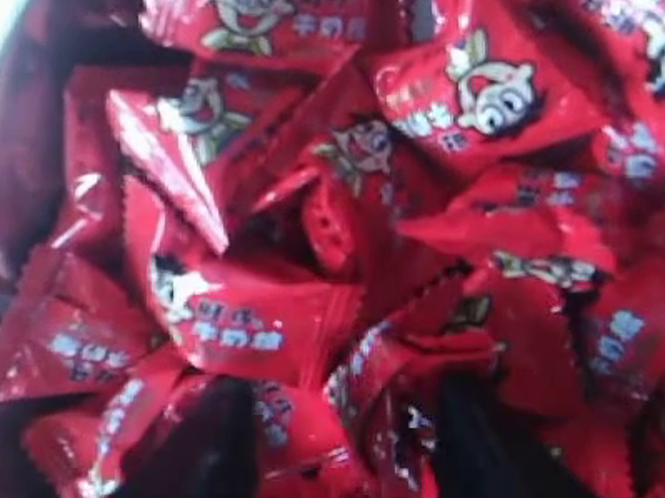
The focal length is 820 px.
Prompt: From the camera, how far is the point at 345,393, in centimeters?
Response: 13.1 cm from the camera.

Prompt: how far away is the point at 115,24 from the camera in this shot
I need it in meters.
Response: I'd say 0.130 m.

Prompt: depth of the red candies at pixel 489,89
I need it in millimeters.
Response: 112 mm from the camera.

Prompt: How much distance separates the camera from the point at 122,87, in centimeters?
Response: Looks like 13.1 cm.

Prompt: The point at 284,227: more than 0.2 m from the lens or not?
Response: no

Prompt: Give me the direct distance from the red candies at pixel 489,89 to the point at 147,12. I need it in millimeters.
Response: About 51 mm, straight-line.

